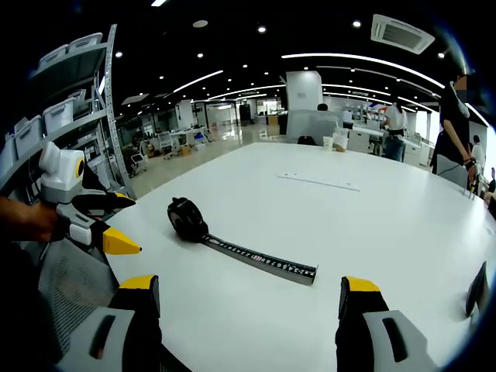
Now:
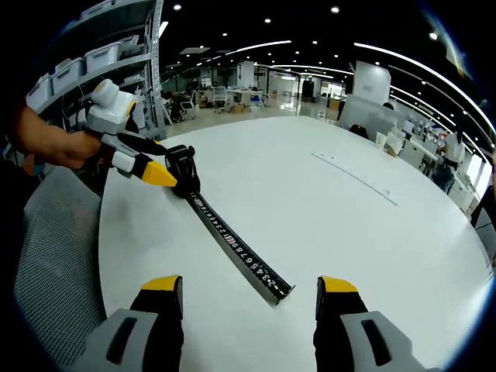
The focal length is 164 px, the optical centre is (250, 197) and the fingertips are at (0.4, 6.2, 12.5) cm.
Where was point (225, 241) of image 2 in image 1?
[254, 261]
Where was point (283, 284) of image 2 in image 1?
[310, 269]
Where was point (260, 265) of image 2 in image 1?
[288, 264]
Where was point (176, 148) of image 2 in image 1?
[178, 202]
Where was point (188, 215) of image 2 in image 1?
[210, 254]
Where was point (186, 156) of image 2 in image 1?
[193, 207]
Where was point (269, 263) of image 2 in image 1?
[290, 262]
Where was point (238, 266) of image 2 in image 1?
[272, 272]
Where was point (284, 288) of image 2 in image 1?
[312, 270]
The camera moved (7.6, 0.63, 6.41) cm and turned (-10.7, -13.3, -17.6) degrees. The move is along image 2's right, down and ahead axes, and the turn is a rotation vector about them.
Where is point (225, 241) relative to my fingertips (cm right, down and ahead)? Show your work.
Match in image 1: (254, 261)
Lens distortion: small
Corrected for the turn = (254, 261) rotated by (10.7, 13.3, 17.6) degrees = (277, 233)
Shift in x = 277 − 225 = 52 px
Pixels from centre = 277 − 250 = 27 px
Depth = (focal length × move right − pixels from centre × move ahead) ÷ shift = (164 × 7.6 − 27 × 6.41) ÷ 52 = (1246.4 − 173.07) ÷ 52 = 1073.33 ÷ 52 = 20.6 cm
Right of the camera ≈ -3.3 cm
Down from the camera ≈ 5.6 cm
From the fingertips = (right, down, depth) − fingertips = (-3.3, 5.6, 20.6) − (0.4, 6.2, 12.5) = (-3.7, -0.6, 8.1) cm
Between the fingers? no
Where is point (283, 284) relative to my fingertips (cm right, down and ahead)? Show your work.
Match in image 1: (310, 269)
Lens distortion: large, but it mostly cancels out here
Corrected for the turn = (310, 269) rotated by (10.7, 13.3, 17.6) degrees = (329, 261)
Shift in x = 329 − 283 = 46 px
Pixels from centre = 329 − 250 = 79 px
Depth = (focal length × move right − pixels from centre × move ahead) ÷ shift = (164 × 7.6 − 79 × 6.41) ÷ 46 = (1246.4 − 506.39) ÷ 46 = 740.01 ÷ 46 = 16.1 cm
Right of the camera ≈ 3.7 cm
Down from the camera ≈ 9.6 cm
From the fingertips = (right, down, depth) − fingertips = (3.7, 9.6, 16.1) − (0.4, 6.2, 12.5) = (3.3, 3.4, 3.6) cm
Between the fingers? no
